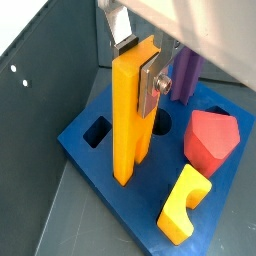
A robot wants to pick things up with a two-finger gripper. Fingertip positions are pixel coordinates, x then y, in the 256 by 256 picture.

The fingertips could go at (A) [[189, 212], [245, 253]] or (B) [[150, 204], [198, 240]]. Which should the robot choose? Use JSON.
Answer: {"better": "B", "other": "finger_hits_object"}

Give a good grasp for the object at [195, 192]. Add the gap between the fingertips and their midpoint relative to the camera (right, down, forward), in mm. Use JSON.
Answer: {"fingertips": [[168, 171], [198, 251]], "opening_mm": 73, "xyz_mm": [68, 70, 186]}

